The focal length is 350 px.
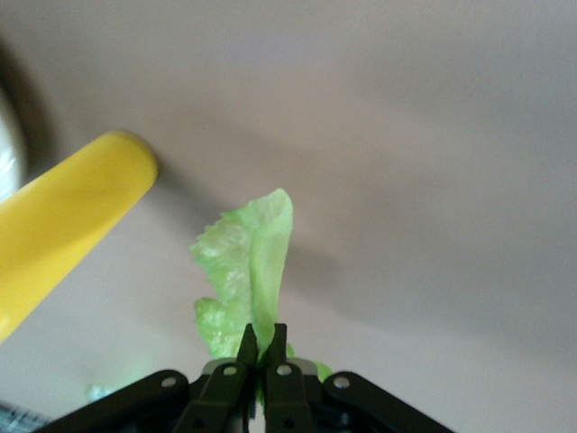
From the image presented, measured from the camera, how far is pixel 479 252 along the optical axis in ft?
0.741

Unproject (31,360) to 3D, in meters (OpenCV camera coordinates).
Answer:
(-0.391, 0.214, 0.520)

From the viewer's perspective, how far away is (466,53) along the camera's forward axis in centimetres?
16.2

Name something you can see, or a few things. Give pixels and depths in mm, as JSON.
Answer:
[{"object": "crinkled green lettuce leaf", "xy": [252, 262], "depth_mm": 134}, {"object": "yellow squeeze bottle", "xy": [62, 234], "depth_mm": 180}]

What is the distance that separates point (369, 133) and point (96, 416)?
0.565 ft

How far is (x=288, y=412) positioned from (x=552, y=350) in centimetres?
27.1

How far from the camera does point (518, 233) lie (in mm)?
211

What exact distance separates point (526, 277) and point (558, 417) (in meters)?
0.184

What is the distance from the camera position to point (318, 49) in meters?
0.175

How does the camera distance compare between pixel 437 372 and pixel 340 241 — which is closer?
pixel 340 241

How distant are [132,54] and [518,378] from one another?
37.7 centimetres

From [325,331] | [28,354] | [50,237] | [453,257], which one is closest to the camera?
[50,237]

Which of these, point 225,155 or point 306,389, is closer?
point 306,389

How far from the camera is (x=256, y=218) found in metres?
0.149

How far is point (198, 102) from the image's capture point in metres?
0.206

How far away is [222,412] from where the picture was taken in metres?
0.090

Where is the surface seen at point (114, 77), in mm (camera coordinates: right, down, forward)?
(-107, -85, 209)

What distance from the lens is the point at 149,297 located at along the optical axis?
0.345 metres
